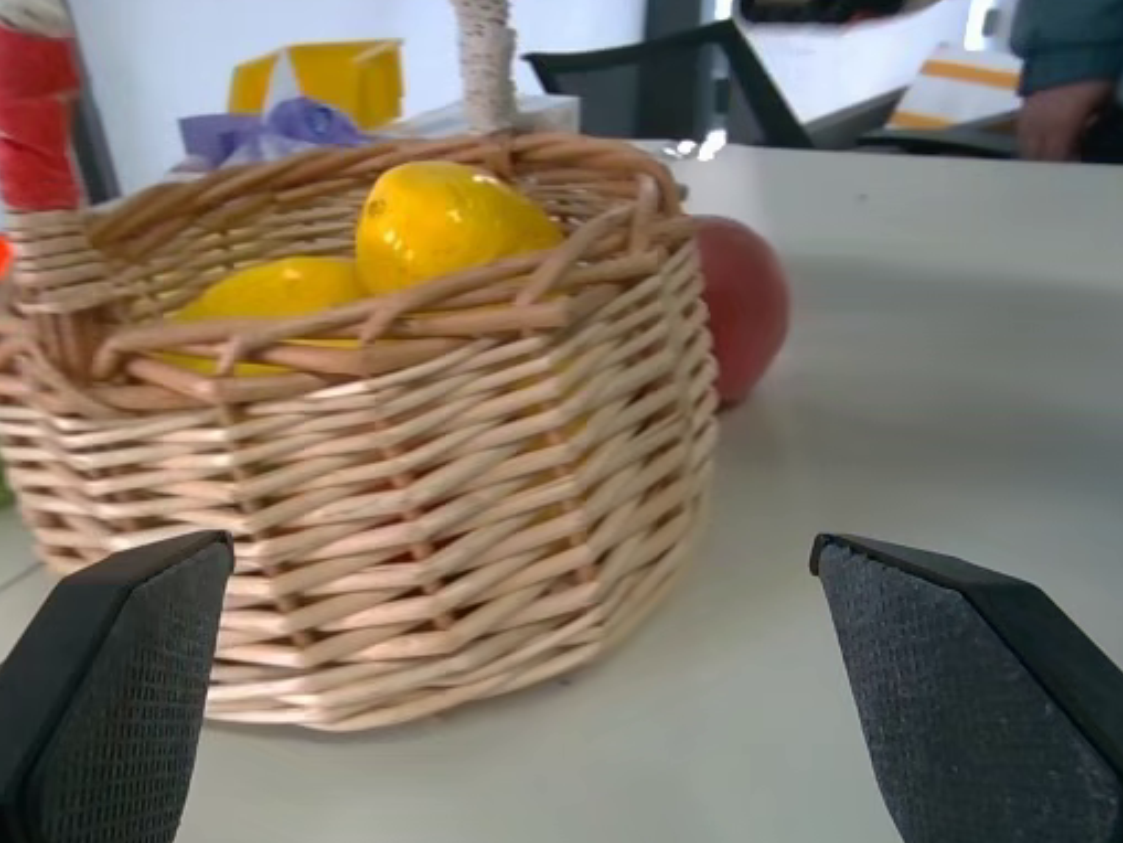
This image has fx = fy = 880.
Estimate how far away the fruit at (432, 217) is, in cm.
26.6
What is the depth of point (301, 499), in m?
0.178
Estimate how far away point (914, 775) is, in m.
0.083
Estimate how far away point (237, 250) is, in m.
0.319
